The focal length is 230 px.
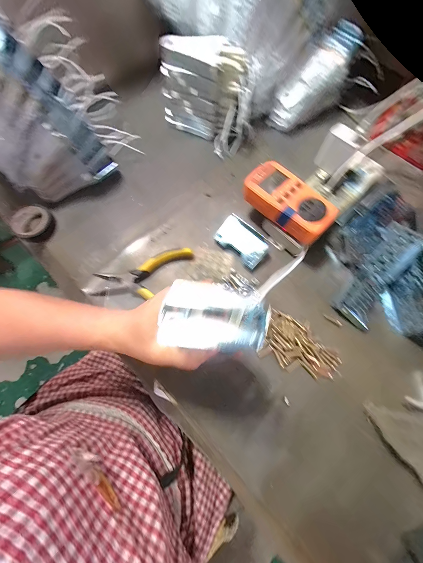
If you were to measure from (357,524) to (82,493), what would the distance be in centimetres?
29.9

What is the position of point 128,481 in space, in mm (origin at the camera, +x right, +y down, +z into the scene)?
(-85, 205, 231)

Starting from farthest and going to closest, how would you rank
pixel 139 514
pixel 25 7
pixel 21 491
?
pixel 25 7
pixel 139 514
pixel 21 491

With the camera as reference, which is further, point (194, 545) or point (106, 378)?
point (106, 378)

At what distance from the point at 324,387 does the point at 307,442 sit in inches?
2.71

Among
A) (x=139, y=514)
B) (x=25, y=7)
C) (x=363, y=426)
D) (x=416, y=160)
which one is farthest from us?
(x=416, y=160)

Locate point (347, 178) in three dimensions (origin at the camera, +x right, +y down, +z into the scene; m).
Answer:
(0.225, -0.170, 0.372)

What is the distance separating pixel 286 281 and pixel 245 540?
1.057m

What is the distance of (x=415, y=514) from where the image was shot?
0.243 metres

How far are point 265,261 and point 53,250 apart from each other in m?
0.332

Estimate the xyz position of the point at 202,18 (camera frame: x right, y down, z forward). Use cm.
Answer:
(-1.5, -41.8, 35.9)

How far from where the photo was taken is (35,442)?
19.0cm

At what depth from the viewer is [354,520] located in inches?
10.20

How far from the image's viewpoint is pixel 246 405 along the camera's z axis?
28.8cm

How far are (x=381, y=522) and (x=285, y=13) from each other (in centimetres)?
69.1

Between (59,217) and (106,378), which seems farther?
(106,378)

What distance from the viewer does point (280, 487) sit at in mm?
260

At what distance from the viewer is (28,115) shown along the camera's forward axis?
33.1cm

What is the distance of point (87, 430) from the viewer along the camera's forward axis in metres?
0.257

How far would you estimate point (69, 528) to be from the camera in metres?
0.157

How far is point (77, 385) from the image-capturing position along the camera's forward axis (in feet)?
1.259

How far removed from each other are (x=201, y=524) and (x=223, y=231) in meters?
0.418
